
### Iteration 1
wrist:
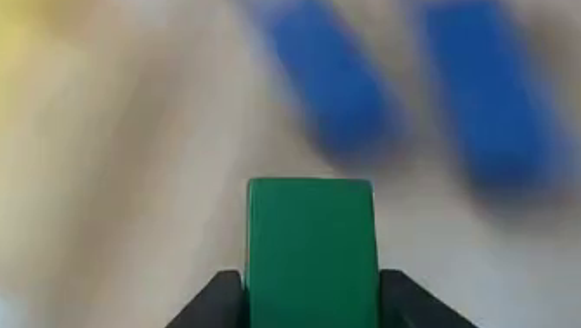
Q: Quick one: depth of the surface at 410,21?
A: About 20.2 centimeters.

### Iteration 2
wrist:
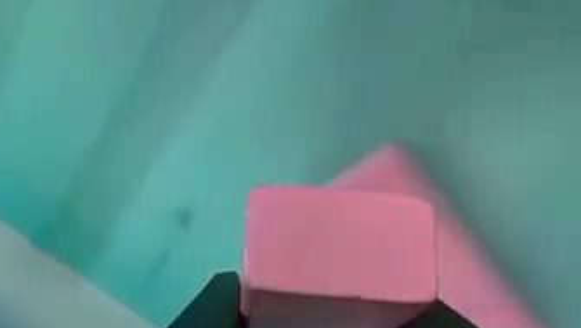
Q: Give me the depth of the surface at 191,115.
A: Around 16.3 centimeters.

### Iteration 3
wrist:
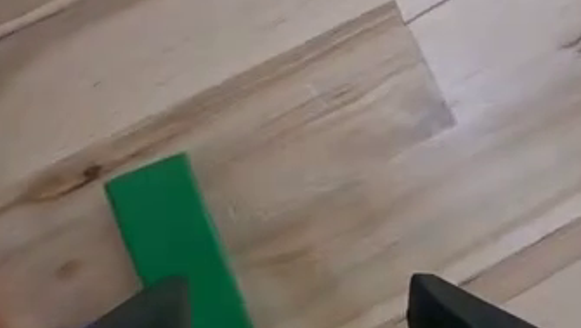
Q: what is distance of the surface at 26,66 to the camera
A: About 17.4 centimeters.
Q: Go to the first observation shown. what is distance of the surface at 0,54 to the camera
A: It's roughly 24.6 centimeters from the lens.
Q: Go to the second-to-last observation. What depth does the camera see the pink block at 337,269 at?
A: 7.4 centimeters.
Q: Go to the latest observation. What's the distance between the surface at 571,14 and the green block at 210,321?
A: About 15.4 centimeters.
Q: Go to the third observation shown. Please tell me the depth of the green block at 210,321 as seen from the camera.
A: It's roughly 16.2 centimeters from the lens.
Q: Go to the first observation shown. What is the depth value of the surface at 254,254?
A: The surface at 254,254 sits about 9.5 centimeters away.
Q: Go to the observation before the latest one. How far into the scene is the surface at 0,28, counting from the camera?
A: Roughly 17.2 centimeters.
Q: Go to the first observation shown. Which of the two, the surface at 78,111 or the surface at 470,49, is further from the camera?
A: The surface at 78,111 is the farther one.
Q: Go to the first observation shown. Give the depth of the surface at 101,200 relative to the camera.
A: It's 19.6 centimeters away.
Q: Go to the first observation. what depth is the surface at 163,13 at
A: Roughly 24.8 centimeters.
